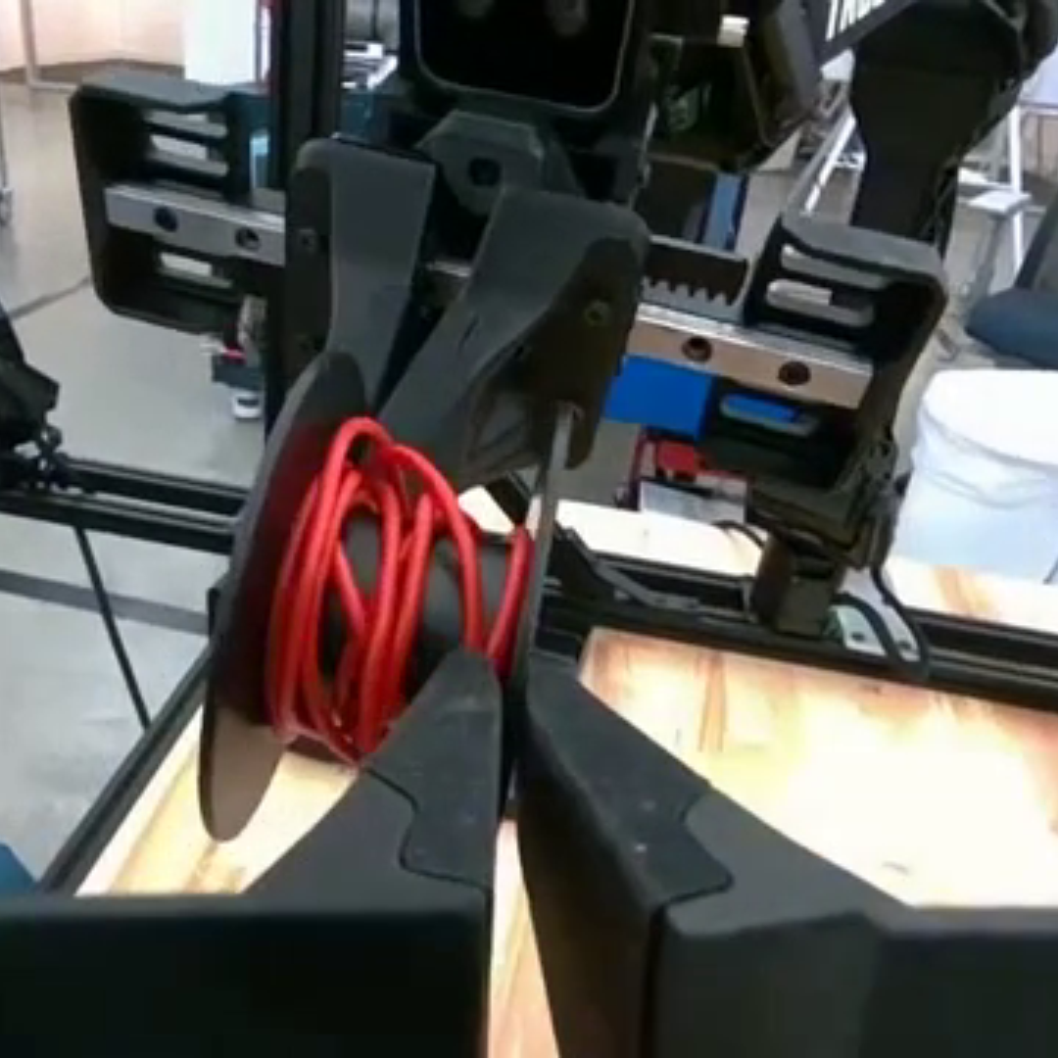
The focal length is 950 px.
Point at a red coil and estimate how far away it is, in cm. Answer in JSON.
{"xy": [383, 483], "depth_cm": 12.8}
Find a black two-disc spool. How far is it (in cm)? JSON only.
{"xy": [245, 747], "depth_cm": 11.4}
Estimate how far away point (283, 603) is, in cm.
11.5
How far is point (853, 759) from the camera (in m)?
0.571
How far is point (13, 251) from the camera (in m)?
3.863
